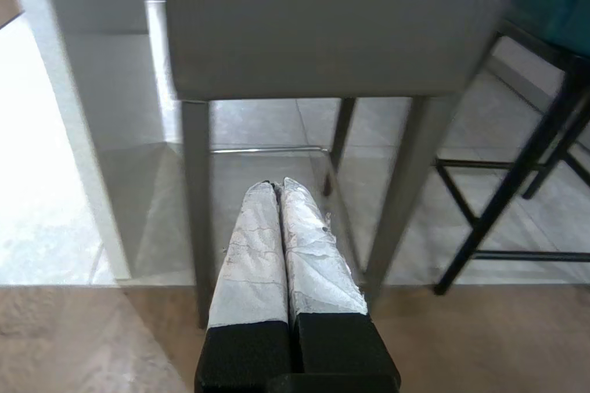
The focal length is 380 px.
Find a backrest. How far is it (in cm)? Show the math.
Position in the image: (255, 48)
Edge pixels: (169, 49), (484, 49)
Span in pixels = 484 − 169 = 315 px
True span ≈ 36.3 cm
Distance = focal length × true span / span in pixels = 380 × 36.3 / 315 = 43.8 cm
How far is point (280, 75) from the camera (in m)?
0.438
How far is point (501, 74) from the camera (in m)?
1.751
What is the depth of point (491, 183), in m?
1.207
